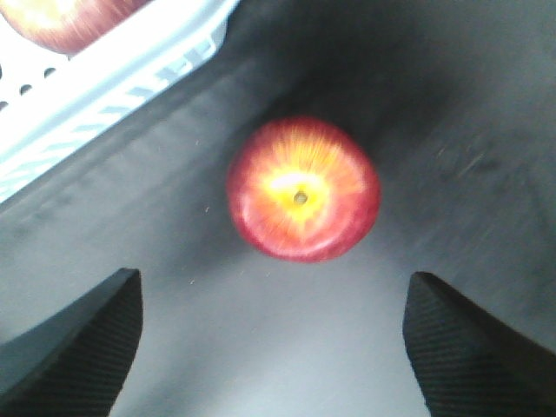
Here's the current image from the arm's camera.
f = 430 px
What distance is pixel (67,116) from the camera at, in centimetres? Pixel (67,116) sits 12.1 centimetres from the camera.
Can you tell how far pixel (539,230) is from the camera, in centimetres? Pixel (539,230) has a depth from the camera of 28.3 centimetres.
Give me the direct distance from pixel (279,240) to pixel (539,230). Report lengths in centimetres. Pixel (279,240) and pixel (539,230) are 18.3 centimetres apart.
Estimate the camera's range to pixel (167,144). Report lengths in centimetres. Pixel (167,144) is at a depth of 26.8 centimetres.
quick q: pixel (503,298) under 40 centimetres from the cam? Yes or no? Yes.
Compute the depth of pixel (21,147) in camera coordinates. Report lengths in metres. In camera coordinates, pixel (21,147) has a depth of 0.120 metres.
